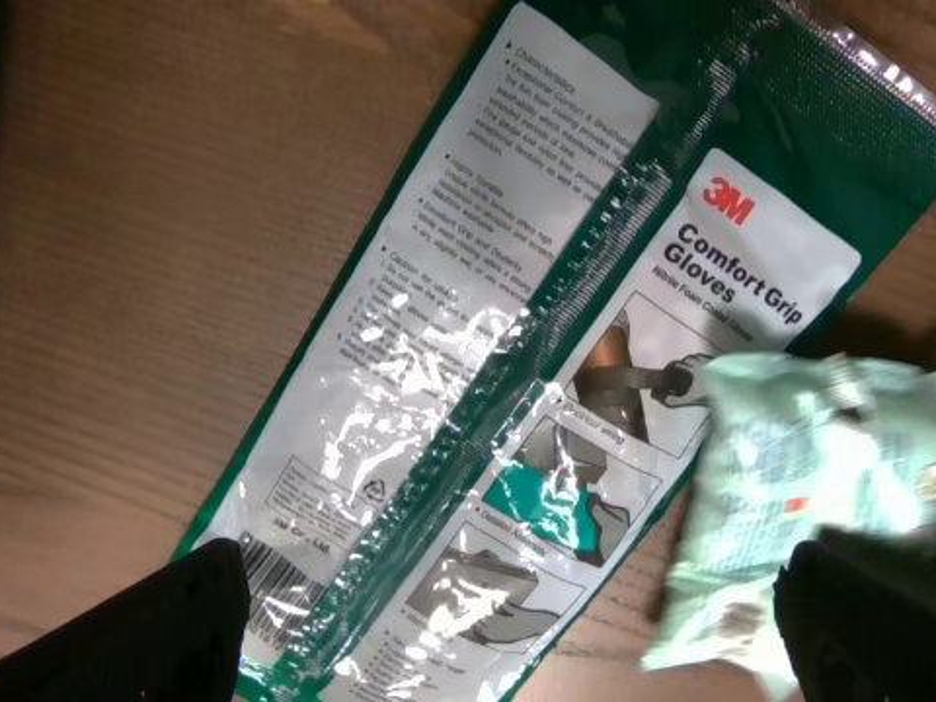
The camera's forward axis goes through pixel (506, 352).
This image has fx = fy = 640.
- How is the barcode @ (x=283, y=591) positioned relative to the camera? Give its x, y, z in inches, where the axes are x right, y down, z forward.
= (-3.4, 3.6, 9.5)
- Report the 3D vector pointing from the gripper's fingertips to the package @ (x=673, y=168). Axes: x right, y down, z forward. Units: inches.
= (2.0, -3.5, 3.7)
